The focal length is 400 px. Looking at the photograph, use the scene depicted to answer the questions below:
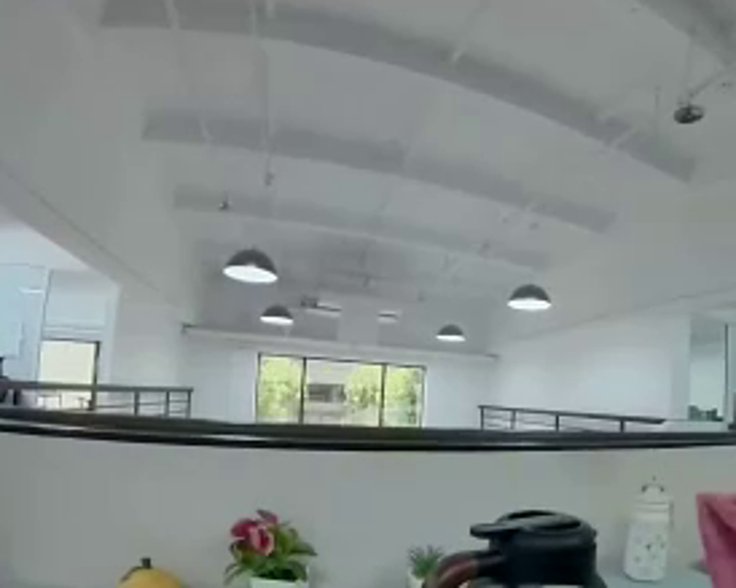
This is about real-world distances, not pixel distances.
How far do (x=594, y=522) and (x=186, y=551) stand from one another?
723 millimetres

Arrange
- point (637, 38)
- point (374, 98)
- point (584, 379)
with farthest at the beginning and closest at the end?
point (584, 379)
point (374, 98)
point (637, 38)

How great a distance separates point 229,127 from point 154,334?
9.109ft

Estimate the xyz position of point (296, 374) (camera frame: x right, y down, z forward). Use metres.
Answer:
(-0.993, 1.070, 5.683)

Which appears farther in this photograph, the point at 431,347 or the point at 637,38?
the point at 431,347

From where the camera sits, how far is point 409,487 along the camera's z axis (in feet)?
1.951

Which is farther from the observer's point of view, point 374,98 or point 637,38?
point 374,98

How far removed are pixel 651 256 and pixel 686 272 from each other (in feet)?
1.774

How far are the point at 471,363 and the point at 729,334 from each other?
11.635 feet

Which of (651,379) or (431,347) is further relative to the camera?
(431,347)

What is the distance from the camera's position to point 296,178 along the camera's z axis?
4.685 m

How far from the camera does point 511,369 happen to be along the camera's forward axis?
18.874 ft

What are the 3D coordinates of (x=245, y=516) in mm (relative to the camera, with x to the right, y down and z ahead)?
(-195, 311, 554)

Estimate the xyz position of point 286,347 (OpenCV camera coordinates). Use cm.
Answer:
(-113.1, 71.0, 576.5)

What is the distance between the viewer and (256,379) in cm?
581.2

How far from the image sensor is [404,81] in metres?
3.389

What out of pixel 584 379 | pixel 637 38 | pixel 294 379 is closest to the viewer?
pixel 637 38

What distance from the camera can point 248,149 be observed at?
13.710ft

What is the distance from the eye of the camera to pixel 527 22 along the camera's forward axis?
2552 mm

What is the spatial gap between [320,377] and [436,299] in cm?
196.3

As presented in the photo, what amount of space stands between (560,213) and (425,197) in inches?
61.84

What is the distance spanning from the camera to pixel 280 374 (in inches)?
223.89

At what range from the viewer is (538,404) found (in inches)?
196.40
